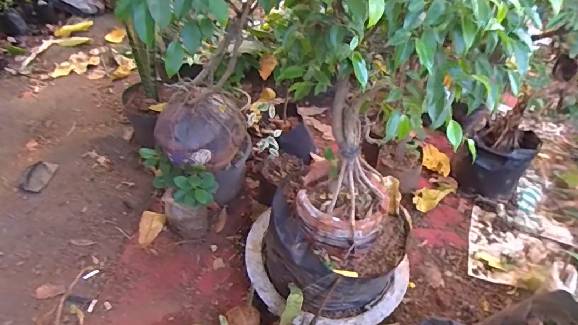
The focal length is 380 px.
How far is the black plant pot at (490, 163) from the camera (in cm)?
112.3
